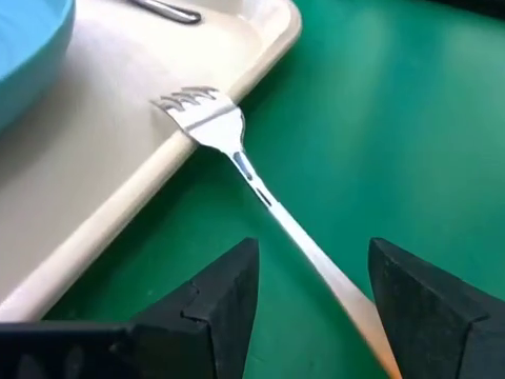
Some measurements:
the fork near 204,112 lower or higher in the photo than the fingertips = higher
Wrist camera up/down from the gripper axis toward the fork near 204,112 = up
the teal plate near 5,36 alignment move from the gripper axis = left: 0.170 m, up: 0.074 m
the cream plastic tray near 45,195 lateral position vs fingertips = left: 0.112 m
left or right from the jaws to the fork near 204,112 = left
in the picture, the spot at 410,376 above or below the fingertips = below
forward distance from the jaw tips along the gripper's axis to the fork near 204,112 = 0.064 m
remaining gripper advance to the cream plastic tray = 0.038 m
